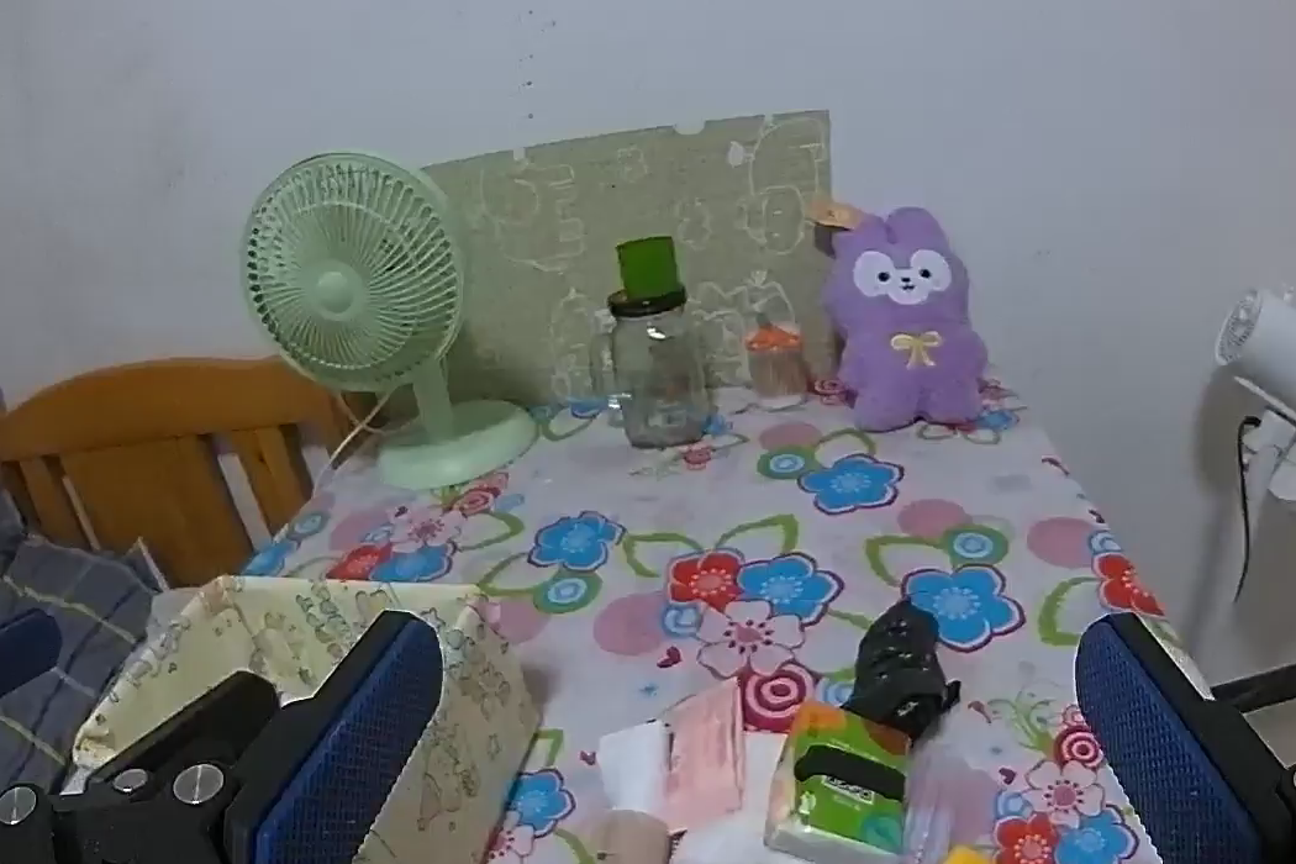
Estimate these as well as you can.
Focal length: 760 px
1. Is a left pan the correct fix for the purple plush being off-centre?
No
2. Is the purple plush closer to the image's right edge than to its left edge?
Yes
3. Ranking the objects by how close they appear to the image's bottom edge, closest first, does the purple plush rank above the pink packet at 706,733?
No
